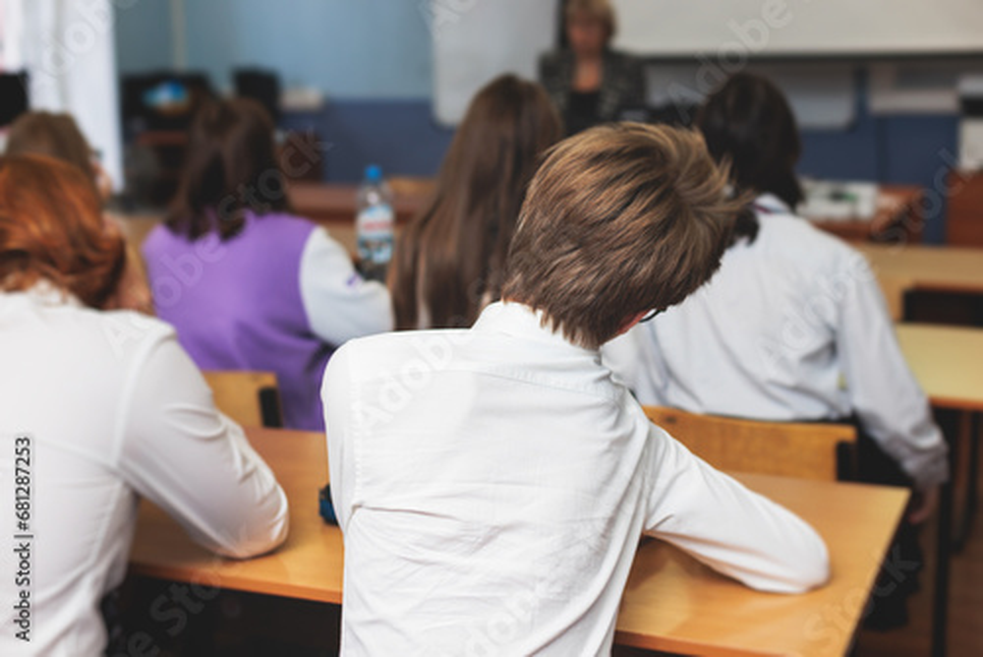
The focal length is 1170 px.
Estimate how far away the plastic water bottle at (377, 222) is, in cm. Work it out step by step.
Edges: (375, 164), (374, 279)
Physical size ≈ 34.8 cm
Apparent size = sqrt((375 - 374)^2 + (279 - 164)^2) = 115 px
Depth = focal length * physical size / apparent size = 1170 * 34.8 / 115 = 354.1 cm
